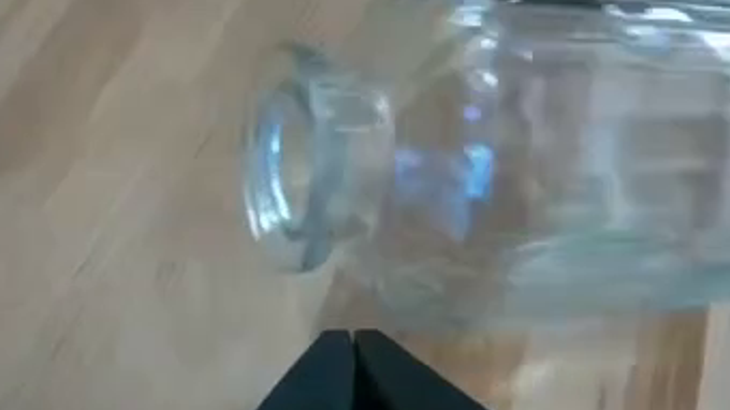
<question>Can you tell how far the point at <138, 116> is from the camera? (Unit: m) Just the number.</question>
<answer>0.133</answer>
<question>Give me the range from the camera to the point at <192, 196>. (Unit: m) Just the number.</question>
<answer>0.131</answer>
<question>between the point at <376, 376> and the point at <215, 164> which is further from camera</question>
<answer>point at <215, 164></answer>
<question>Quick sanity check: the point at <376, 224> more than 0.2 meters out from the camera? Return a boolean.</question>
<answer>false</answer>
